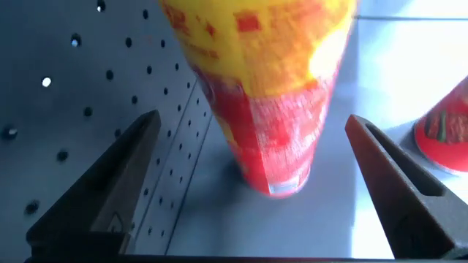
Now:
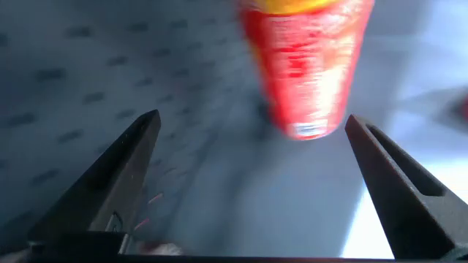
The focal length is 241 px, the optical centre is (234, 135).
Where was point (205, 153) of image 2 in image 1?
[171, 229]
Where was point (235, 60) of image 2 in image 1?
[194, 120]
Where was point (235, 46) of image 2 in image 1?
[193, 106]
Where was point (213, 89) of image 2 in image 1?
[174, 155]
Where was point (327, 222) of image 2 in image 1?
out of view
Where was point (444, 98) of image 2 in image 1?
[398, 137]
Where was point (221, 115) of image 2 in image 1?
[184, 180]
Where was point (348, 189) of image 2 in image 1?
[335, 245]
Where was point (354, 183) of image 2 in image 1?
[339, 236]
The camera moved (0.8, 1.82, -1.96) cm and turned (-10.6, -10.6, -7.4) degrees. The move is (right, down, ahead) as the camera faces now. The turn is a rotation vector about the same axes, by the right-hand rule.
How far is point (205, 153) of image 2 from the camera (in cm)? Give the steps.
Match in image 1: (171, 229)
Lens distortion: small
With the camera's turn undone = (171, 229) rotated by (10.6, 10.6, 7.4) degrees = (211, 173)
Parallax in y = 173 - 153 = 20 px
Pixels from centre = 173 - 135 = 38 px
Depth = (focal length * move down - pixels from centre * move ahead) / parallax = (241 * 1.82 - 38 * (-1.96)) / 20 = (438.62 - (-74.48)) / 20 = 513.1 / 20 = 25.7 cm
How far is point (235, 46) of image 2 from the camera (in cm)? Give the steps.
Match in image 1: (193, 106)
Lens distortion: small
With the camera's turn undone = (193, 106) rotated by (10.6, 10.6, 7.4) degrees = (244, 58)
Parallax in y = 58 - 46 = 12 px
Pixels from centre = 58 - 135 = -77 px
Depth = (focal length * move down - pixels from centre * move ahead) / parallax = (241 * 1.82 - (-77) * (-1.96)) / 12 = (438.62 - 150.92) / 12 = 287.7 / 12 = 24.0 cm
